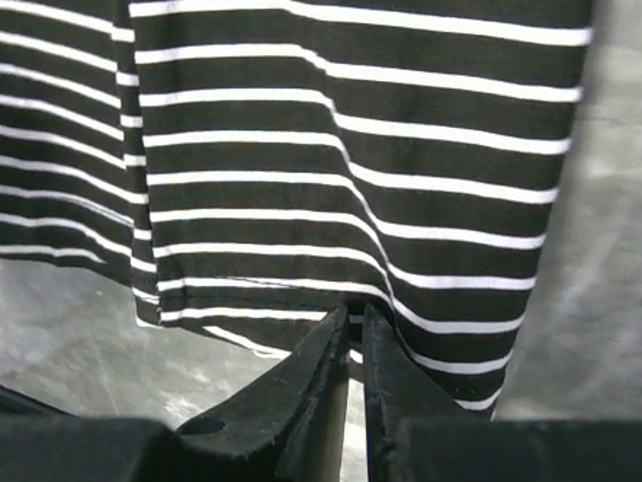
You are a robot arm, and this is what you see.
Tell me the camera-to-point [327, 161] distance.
Around 0.134 m.
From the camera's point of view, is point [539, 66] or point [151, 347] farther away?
Point [151, 347].
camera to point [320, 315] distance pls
Around 0.153 m.
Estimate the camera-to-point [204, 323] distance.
Around 0.178 m.
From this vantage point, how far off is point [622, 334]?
Around 0.116 m.
